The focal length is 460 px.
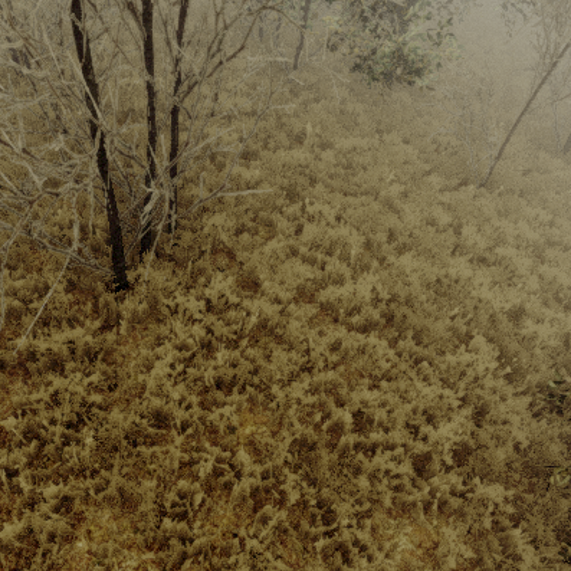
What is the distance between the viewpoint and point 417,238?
8.30 meters

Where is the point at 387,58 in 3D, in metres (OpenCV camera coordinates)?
(2.21, -4.89, 9.49)

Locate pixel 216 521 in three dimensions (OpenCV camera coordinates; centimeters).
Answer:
(-65, 228, 467)

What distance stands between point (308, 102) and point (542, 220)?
6257mm

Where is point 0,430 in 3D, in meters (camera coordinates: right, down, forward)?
(-2.85, 1.44, 4.89)

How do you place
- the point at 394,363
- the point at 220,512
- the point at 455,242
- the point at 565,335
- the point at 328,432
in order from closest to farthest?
the point at 220,512, the point at 328,432, the point at 394,363, the point at 565,335, the point at 455,242

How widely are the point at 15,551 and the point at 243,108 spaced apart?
8.65 metres

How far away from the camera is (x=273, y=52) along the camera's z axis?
548cm

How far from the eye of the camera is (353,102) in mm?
11684

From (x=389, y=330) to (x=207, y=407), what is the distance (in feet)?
9.09

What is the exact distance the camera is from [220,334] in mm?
5870

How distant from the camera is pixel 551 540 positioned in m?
4.80

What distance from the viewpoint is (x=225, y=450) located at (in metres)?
5.16

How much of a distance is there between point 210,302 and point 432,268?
11.2 ft

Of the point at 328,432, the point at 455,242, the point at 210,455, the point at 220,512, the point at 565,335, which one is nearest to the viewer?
the point at 220,512

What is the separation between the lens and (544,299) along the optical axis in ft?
25.0

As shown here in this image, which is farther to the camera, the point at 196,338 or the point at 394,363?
the point at 394,363

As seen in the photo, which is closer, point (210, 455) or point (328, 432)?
point (210, 455)

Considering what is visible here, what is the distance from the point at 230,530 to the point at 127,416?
151cm

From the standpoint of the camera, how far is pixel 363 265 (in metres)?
7.30

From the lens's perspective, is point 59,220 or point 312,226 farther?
point 312,226

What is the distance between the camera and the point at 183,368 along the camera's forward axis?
5.70 metres

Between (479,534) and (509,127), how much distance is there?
11.5 m
